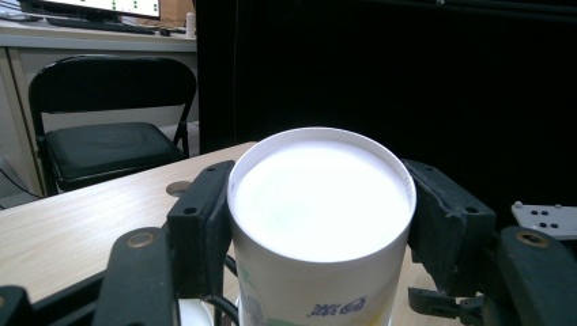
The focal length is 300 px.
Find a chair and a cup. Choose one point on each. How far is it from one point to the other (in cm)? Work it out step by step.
Chair: pixel (102, 136), depth ≈ 108.8 cm
Cup: pixel (320, 224), depth ≈ 8.0 cm
Difference in the image plane ≈ 70.8 cm
Depth difference = 108.8 - 8.0 = 100.8 cm
Distance = √(difference in the image plane² + depth difference²) = √(70.8² + 100.8²) = 123.2 cm
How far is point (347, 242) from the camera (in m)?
0.08
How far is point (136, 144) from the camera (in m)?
1.08
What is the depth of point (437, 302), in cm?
26.7
